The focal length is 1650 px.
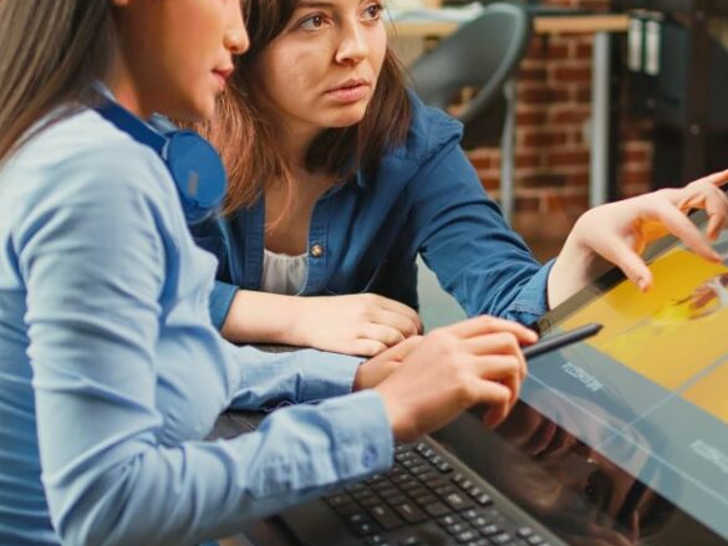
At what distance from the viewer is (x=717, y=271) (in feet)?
4.21

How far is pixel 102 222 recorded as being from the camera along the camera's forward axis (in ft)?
3.29

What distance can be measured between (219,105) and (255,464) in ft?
2.48

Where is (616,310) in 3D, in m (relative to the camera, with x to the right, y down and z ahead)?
(0.20, 0.03, 1.33)

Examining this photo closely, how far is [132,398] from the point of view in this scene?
100 cm

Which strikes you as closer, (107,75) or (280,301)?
(107,75)

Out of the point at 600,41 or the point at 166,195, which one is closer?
the point at 166,195

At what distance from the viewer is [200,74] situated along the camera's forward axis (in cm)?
112

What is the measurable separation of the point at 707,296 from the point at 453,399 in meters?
0.28

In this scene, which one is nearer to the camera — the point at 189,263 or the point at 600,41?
the point at 189,263

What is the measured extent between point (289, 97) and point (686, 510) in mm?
761

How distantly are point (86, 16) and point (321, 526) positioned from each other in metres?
0.37

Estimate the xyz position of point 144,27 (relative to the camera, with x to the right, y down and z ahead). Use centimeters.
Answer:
(-15, -17, 111)

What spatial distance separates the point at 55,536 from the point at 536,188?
16.2 feet

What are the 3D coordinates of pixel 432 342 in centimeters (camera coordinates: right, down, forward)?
(5, 5, 111)

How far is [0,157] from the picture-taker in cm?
110

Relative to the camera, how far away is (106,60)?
1118mm

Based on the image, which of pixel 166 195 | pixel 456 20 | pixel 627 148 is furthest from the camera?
pixel 627 148

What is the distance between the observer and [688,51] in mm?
5210

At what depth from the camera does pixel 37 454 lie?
42.9 inches

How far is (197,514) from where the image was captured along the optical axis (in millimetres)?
1016

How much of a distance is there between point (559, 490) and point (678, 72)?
14.1 feet

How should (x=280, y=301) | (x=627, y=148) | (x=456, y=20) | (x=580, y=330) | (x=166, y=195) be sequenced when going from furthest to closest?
(x=627, y=148) → (x=456, y=20) → (x=280, y=301) → (x=580, y=330) → (x=166, y=195)
